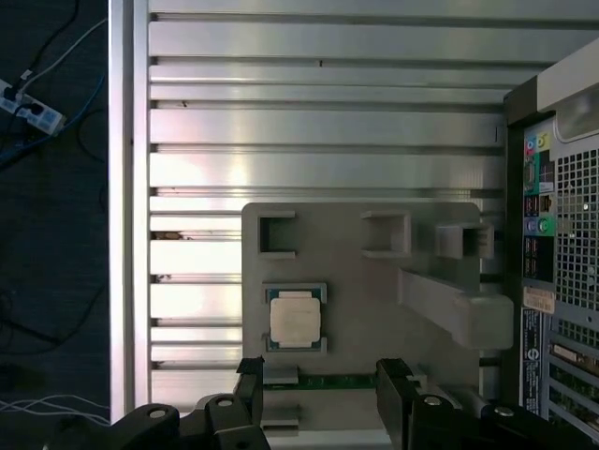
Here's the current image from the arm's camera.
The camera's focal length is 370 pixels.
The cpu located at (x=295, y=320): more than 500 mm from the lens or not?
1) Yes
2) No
2) No

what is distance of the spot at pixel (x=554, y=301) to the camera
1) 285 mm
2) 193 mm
1) 285 mm

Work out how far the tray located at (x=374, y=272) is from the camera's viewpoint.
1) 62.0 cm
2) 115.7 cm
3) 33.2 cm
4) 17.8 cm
3) 33.2 cm

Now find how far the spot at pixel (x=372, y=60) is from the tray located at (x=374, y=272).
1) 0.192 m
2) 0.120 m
1) 0.192 m

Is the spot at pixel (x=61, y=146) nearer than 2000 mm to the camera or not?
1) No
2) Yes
2) Yes

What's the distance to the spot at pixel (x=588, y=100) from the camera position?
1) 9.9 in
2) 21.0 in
1) 9.9 in

